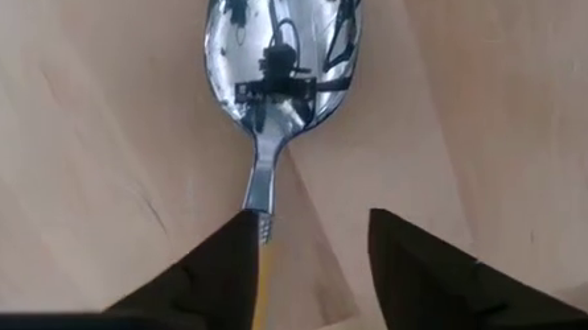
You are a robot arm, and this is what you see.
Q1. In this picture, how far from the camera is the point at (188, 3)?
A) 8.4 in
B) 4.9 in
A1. B) 4.9 in

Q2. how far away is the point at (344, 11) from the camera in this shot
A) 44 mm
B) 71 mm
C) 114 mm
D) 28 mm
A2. C) 114 mm

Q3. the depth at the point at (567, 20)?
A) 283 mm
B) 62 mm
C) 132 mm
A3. C) 132 mm

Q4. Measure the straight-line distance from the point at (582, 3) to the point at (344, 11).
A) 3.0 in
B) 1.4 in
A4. A) 3.0 in

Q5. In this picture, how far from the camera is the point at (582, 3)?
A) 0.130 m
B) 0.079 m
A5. A) 0.130 m

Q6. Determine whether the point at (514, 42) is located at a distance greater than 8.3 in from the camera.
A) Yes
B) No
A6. B) No

